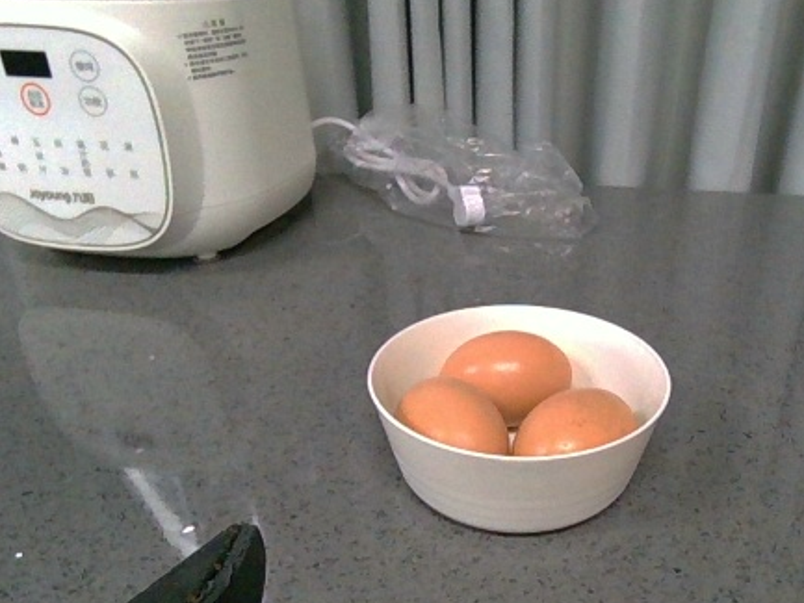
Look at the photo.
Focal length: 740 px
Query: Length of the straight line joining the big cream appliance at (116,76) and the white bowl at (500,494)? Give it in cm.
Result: approximately 33.9 cm
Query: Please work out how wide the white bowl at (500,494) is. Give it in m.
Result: approximately 0.103 m
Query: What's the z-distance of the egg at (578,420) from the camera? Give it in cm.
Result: approximately 26.5 cm
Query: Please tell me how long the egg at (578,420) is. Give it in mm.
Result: approximately 43 mm
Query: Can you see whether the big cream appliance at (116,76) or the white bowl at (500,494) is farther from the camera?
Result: the big cream appliance
